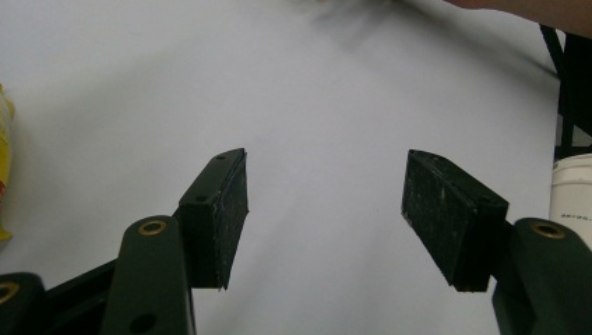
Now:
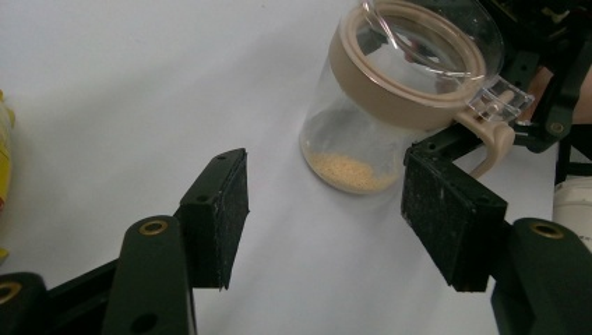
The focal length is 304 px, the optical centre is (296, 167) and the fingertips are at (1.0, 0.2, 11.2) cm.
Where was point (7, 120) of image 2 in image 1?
[6, 111]
